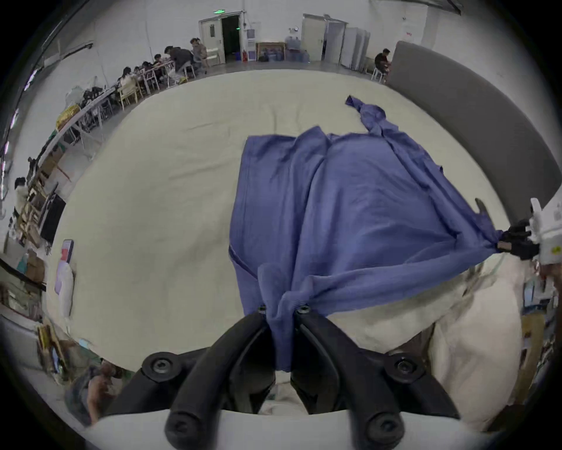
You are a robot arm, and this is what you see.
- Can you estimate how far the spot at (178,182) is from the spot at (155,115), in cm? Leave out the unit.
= 60.3
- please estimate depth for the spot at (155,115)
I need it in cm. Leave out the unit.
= 51.0
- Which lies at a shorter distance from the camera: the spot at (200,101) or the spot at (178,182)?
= spot at (178,182)
